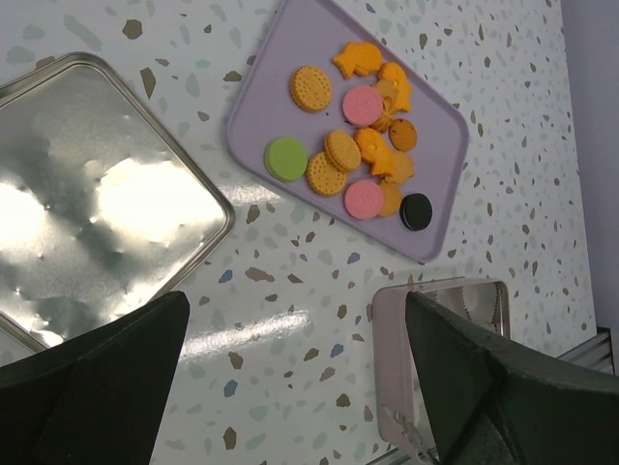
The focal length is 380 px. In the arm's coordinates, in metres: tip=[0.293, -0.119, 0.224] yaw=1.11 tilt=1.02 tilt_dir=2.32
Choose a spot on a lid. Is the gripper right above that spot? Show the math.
Lid: at (97, 184)
Going straight down, the gripper lands at: (184, 280)
Error right in the image ≈ -0.070 m
Error up in the image ≈ 0.077 m
Image right, in the arm's axes = (cos(yaw), sin(yaw)) = (cos(1.11), sin(1.11)) = (0.445, 0.896)
Image up, in the arm's axes = (-sin(yaw), cos(yaw)) = (-0.896, 0.445)
Move = error right · image right + error up · image up = -0.070 · (0.445, 0.896) + 0.077 · (-0.896, 0.445) = (-0.100, -0.028) m
New position = tip + move = (0.293, -0.119) + (-0.100, -0.028) = (0.193, -0.147) m
Length of the move = √((-0.100)² + (-0.028)²) = 0.104 m
Lined up (within 0.02 m)? 0.104 ≥ 0.02, so no
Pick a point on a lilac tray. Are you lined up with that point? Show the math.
Lilac tray: at (259, 121)
Going straight down, the gripper lands at: (184, 280)
Error right in the image ≈ 0.067 m
Error up in the image ≈ 0.156 m
Image right, in the arm's axes = (cos(yaw), sin(yaw)) = (cos(1.11), sin(1.11)) = (0.445, 0.896)
Image up, in the arm's axes = (-sin(yaw), cos(yaw)) = (-0.896, 0.445)
Move = error right · image right + error up · image up = 0.067 · (0.445, 0.896) + 0.156 · (-0.896, 0.445) = (-0.110, 0.129) m
New position = tip + move = (0.293, -0.119) + (-0.110, 0.129) = (0.183, 0.010) m
Length of the move = √((-0.110)² + 0.129²) = 0.170 m
Lined up (within 0.02 m)? 0.170 ≥ 0.02, so no
